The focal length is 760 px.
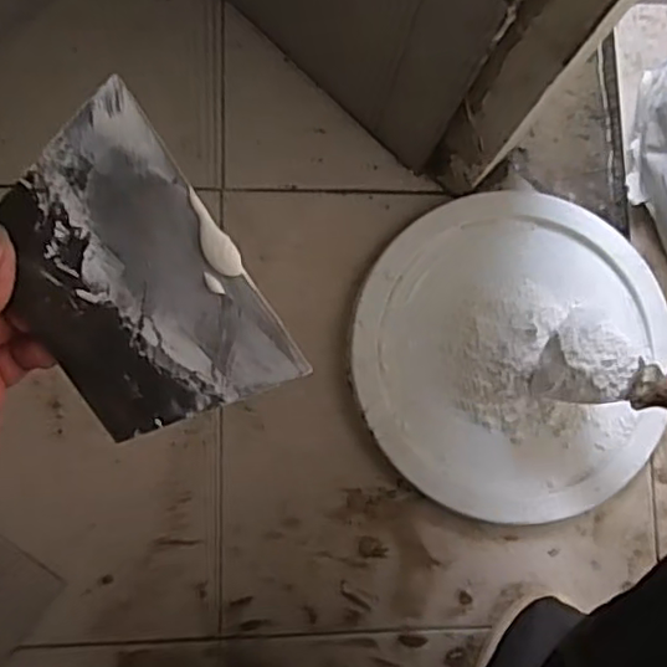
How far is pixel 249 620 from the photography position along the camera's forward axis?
26.49 inches

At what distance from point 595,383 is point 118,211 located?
0.433m

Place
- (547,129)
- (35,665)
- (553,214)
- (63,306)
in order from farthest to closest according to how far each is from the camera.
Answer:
(547,129) > (553,214) > (35,665) > (63,306)

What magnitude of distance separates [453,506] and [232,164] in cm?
38.1

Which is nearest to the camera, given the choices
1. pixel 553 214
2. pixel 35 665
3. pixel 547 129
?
pixel 35 665

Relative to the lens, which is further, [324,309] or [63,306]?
[324,309]

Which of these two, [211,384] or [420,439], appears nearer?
[211,384]

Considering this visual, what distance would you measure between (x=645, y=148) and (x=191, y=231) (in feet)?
1.903

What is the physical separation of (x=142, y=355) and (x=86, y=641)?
0.419 meters

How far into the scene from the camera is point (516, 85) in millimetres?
533

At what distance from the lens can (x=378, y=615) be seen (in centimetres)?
68.1

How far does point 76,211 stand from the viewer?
0.336m

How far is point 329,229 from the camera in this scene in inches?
28.48

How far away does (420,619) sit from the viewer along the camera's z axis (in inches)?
26.75

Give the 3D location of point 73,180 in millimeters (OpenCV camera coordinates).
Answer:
(-113, -67, 332)

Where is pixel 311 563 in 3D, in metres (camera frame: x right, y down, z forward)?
(-0.020, 0.209, 0.684)

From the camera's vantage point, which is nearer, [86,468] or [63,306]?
[63,306]

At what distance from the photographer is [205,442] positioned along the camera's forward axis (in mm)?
684

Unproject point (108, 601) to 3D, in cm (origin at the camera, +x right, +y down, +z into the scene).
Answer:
(-19.7, 23.5, 66.0)

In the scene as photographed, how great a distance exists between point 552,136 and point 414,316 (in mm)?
311

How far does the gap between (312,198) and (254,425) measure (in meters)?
0.224

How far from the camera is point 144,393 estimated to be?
1.157 feet

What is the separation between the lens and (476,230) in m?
0.717
